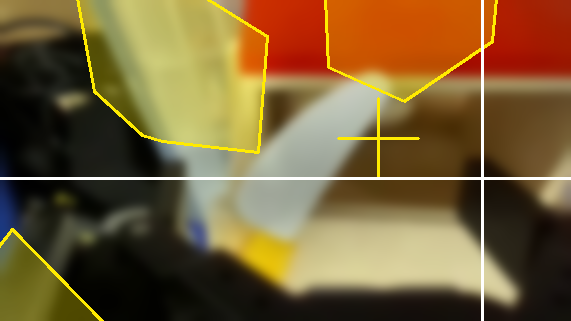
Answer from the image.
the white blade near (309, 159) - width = 0.022 metres.
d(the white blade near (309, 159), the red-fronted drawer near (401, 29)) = 0.049 metres.
